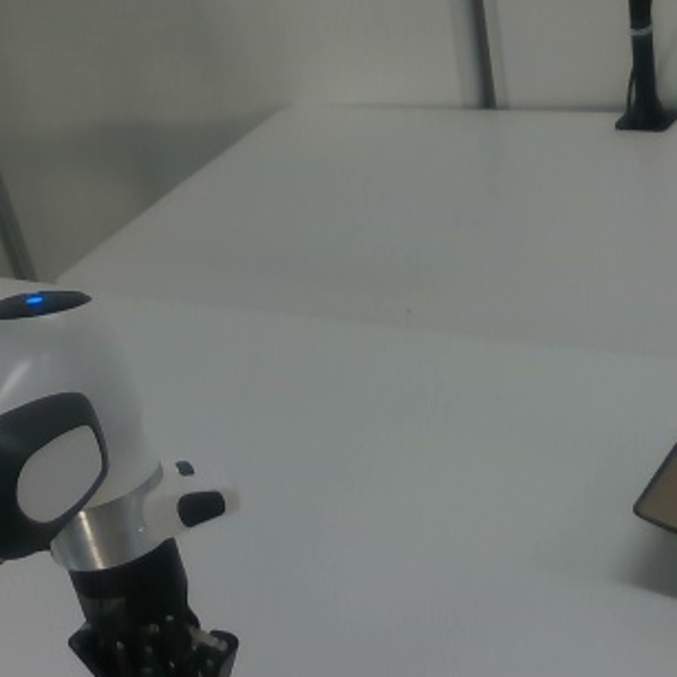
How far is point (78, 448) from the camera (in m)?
0.798
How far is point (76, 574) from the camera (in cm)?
89.8
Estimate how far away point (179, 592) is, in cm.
91.7
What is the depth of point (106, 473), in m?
0.850
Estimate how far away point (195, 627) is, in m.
0.928
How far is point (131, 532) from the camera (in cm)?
86.9
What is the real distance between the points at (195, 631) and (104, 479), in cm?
14.1
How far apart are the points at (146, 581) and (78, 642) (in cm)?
11.1
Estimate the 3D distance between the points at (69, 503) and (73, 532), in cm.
7.3
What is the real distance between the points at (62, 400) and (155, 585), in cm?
16.1
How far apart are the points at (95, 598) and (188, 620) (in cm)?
7.0
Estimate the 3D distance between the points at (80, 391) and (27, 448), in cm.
6.9
